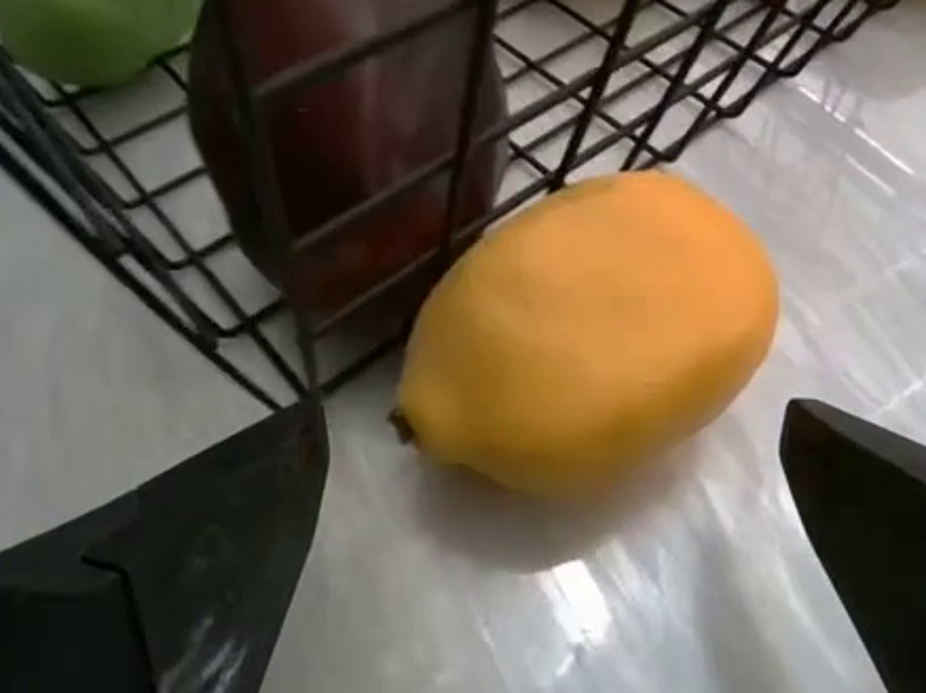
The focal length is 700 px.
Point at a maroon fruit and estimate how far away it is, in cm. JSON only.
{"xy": [337, 123], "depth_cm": 11.5}
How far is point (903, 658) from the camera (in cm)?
8.1
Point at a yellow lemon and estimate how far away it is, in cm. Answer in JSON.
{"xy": [590, 334], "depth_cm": 11.3}
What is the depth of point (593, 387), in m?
0.11
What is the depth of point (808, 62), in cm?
23.5
